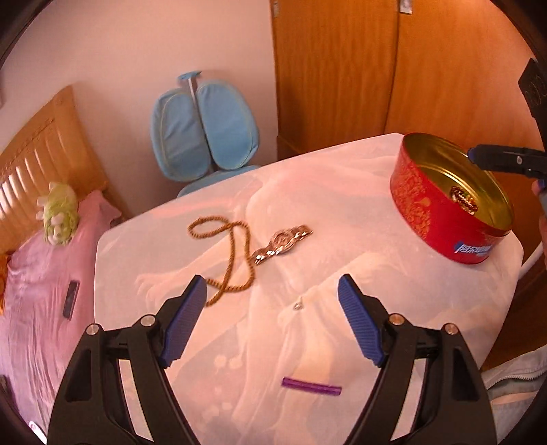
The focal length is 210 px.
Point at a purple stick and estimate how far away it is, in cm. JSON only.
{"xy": [311, 390], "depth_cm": 15.5}
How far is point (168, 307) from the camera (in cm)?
8.4
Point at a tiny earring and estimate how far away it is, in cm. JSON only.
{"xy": [298, 306], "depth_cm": 22.0}
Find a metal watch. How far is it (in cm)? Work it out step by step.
Location: (281, 244)
Edge pixels: (253, 262), (304, 225)
Size in pixels = √((304 - 253)² + (262 - 225)²) = 63 px
Physical size ≈ 8.5 cm
Depth = focal length × physical size / size in pixels = 210 × 8.5 / 63 = 28.3 cm
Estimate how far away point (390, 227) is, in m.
0.281
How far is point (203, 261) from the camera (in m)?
0.266
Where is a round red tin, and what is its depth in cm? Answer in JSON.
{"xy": [441, 219], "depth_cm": 21.6}
